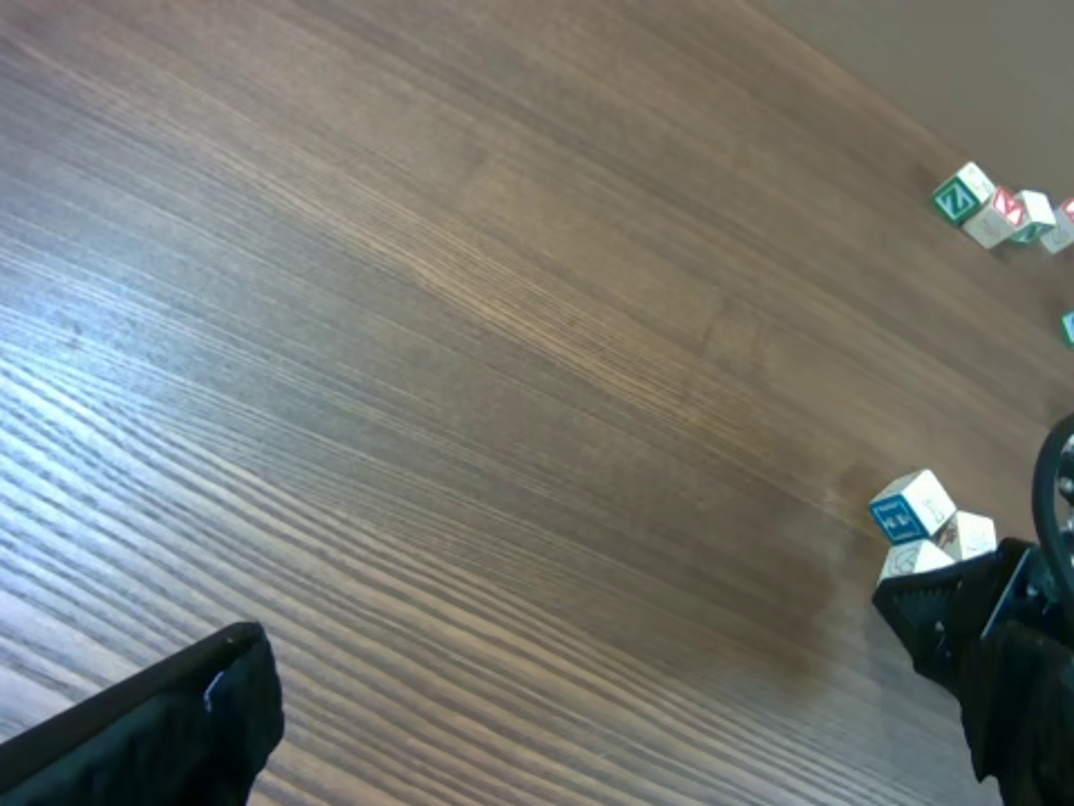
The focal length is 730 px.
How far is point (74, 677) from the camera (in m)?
0.253
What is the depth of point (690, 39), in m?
0.525
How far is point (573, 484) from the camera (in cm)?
35.8
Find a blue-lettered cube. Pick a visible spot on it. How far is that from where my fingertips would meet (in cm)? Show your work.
Where the fingertips would meet: pixel (626, 661), depth ≈ 9.5 cm
Blue-lettered cube: pixel (911, 507), depth ≈ 40.4 cm
Ahead = object depth - fingertip depth = 40.4 - 9.5 = 30.9 cm
Right of the fingertips ≈ 15.6 cm
Down from the fingertips ≈ 2.4 cm
Straight-line distance = √(ahead² + right² + down²) = √(30.9² + 15.6² + 2.4²) = 34.7 cm
